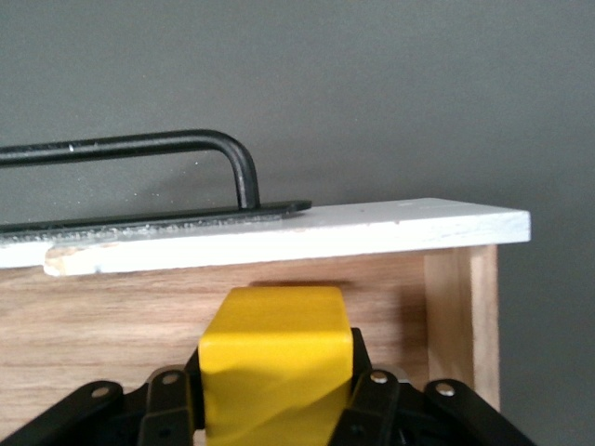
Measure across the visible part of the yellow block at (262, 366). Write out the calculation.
True size: about 4.7 cm
Opposite edges: (200, 366), (351, 366)
Apparent size = 351 - 200 = 151 px
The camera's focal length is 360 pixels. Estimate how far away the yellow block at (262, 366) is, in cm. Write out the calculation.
Depth = focal length * true size / apparent size = 360 * 4.7 / 151 = 11.2 cm
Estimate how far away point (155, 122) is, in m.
0.27
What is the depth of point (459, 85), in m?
0.27
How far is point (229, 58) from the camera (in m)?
0.27
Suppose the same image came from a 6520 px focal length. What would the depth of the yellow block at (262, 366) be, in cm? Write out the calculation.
Depth = focal length * true size / apparent size = 6520 * 4.7 / 151 = 202.9 cm
